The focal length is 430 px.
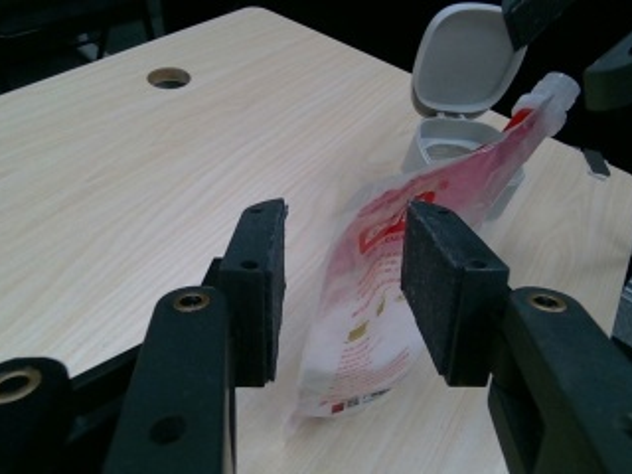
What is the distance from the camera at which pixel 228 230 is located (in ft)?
1.18

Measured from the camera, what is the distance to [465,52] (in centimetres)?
30.3

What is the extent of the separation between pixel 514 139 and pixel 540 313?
11.1 centimetres

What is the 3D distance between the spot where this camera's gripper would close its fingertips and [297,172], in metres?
0.32

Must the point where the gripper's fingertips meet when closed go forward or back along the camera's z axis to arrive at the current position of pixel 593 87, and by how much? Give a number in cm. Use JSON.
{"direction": "forward", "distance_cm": 1.9}

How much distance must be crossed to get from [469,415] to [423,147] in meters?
0.19

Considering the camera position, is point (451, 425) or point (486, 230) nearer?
point (451, 425)

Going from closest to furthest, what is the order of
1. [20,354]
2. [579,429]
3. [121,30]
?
[579,429] < [20,354] < [121,30]

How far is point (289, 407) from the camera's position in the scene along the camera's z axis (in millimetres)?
272

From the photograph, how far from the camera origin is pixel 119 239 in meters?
0.34

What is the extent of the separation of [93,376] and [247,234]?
1.54 inches

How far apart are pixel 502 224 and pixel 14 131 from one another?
474mm

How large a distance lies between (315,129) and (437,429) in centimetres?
32.2

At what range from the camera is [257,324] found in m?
0.08

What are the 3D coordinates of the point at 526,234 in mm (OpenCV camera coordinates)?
(201, -3, 407)

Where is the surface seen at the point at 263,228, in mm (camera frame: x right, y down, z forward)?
(-12, -2, 95)

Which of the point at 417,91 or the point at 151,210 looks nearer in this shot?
the point at 417,91

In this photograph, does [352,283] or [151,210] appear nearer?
[352,283]

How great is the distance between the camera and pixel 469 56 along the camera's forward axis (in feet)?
1.00

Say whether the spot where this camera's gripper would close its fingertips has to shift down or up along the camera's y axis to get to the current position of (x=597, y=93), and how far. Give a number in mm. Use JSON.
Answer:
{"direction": "up", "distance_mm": 38}

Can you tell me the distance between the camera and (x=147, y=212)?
1.185 feet

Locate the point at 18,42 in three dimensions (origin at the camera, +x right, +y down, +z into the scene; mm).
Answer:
(-668, -438, 959)

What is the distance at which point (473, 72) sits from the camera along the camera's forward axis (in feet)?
1.03

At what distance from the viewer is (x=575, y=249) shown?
40.1 centimetres

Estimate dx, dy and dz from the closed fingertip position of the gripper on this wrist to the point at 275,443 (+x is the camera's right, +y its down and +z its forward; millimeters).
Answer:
(-29, 128, 149)

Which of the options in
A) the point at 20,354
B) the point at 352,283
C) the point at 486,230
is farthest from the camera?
the point at 486,230

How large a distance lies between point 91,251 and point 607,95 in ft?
1.09
